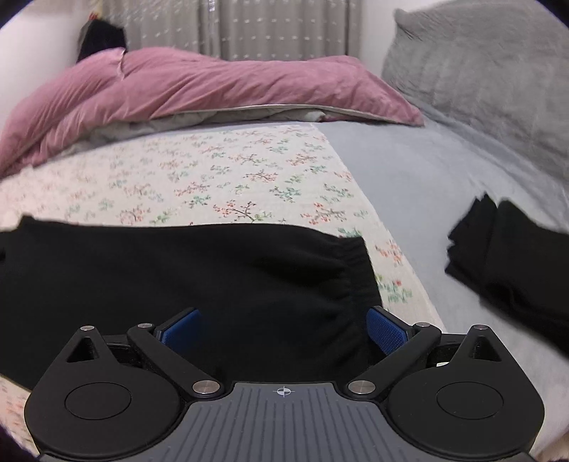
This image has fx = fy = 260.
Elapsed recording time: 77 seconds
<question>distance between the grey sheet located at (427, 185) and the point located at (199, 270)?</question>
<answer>It's about 15.6 inches.</answer>
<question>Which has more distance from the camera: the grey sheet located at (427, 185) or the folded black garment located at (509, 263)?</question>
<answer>The grey sheet is further.</answer>
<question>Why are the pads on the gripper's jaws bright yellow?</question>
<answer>The pads on the gripper's jaws are actually blue, not yellow.</answer>
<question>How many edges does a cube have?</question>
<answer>A cube has 12 edges.</answer>
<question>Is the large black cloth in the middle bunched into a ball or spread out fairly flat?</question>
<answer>Spread out fairly flat</answer>
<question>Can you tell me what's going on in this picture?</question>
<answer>A black gripper with two blue-padded jaws is over a large black cloth lying on a floral-patterned fabric, with pink fabric behind it and another black cloth off to the right.</answer>
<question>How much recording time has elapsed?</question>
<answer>The elapsed recording time is 77 seconds.</answer>
